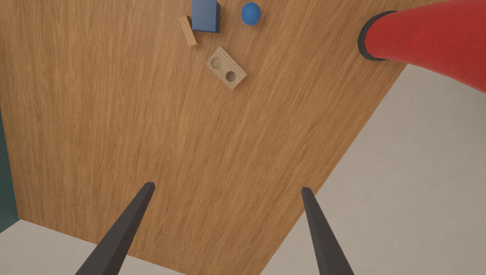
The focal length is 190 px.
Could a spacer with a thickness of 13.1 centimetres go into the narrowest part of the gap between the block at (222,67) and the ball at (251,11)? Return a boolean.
false
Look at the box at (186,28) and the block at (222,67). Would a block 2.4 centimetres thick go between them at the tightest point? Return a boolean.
true
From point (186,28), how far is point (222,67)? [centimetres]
10.7 centimetres
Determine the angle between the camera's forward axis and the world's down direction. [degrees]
24 deg
